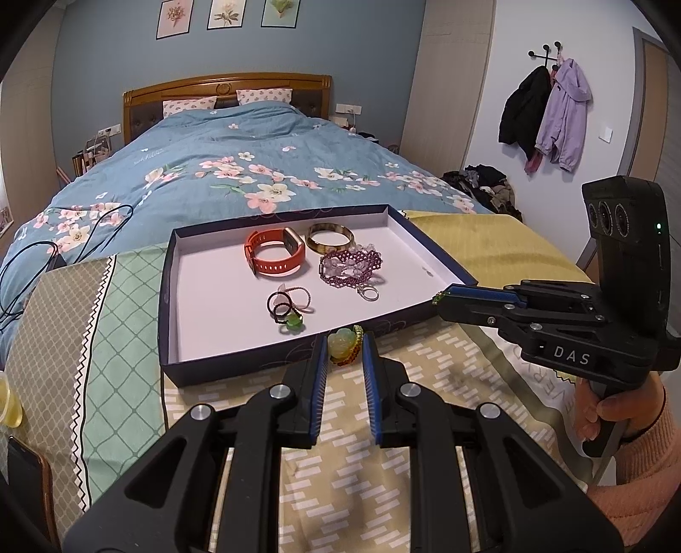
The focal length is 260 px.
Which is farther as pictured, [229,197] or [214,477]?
[229,197]

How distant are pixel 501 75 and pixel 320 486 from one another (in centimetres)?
224.6

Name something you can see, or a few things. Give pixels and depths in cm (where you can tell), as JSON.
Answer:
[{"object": "orange watch band", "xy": [275, 255]}, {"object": "wooden headboard", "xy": [226, 92], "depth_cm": 154.6}, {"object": "green charm", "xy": [293, 321], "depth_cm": 21.4}, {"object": "silver ring", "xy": [369, 294]}, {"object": "tortoiseshell bangle", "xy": [330, 238]}, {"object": "beaded cord", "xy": [343, 343]}]

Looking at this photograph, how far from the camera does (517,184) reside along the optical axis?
4.682 ft

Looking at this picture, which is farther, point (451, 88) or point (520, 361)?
point (451, 88)

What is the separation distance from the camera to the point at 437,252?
30.5cm

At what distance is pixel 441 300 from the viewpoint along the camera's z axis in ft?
0.540

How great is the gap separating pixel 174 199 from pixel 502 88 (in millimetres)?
2078

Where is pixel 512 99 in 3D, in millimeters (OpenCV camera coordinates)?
(1103, -1143, 1156)

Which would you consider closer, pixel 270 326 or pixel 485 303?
pixel 485 303

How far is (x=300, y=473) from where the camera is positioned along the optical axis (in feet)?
0.415

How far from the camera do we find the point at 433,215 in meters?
0.423

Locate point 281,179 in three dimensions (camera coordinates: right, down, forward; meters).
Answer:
(-0.169, -0.256, 0.665)

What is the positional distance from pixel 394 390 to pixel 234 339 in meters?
0.158

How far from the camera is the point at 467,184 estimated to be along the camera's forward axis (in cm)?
156.0

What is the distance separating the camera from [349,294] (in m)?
0.260

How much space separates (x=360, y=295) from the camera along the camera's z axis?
26.2 cm

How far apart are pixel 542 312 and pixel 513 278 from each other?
0.827 ft
